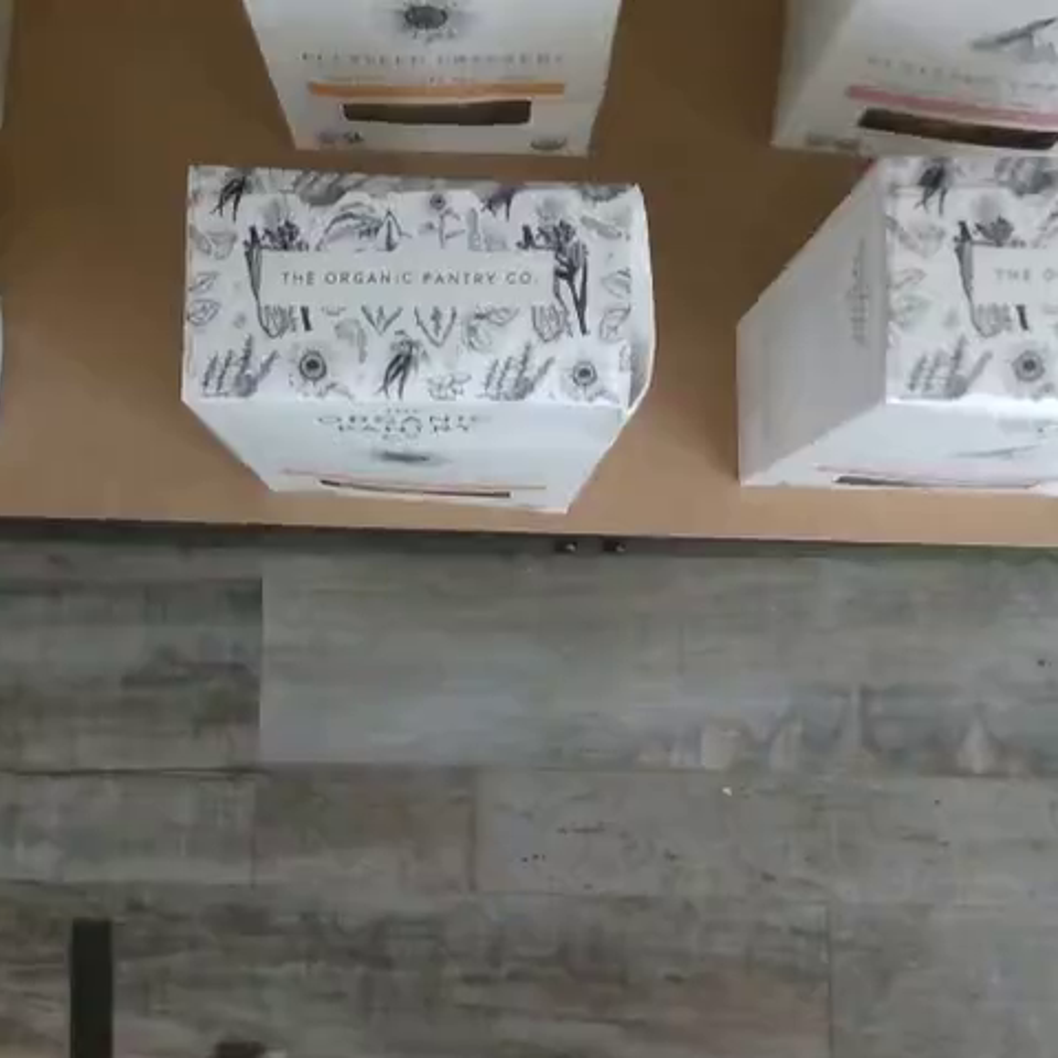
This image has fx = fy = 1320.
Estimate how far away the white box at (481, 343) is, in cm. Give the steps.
Real size ≈ 12.3 cm
Opposite edges: (184, 329), (653, 352)
Size in the image = √((653 − 184)² + (352 − 329)²) = 470 px
Distance from the camera = focal length × real size / size in the image = 1320 × 12.3 / 470 = 34.5 cm
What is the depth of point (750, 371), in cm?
50.1
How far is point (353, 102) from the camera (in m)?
0.492
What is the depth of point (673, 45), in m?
0.544
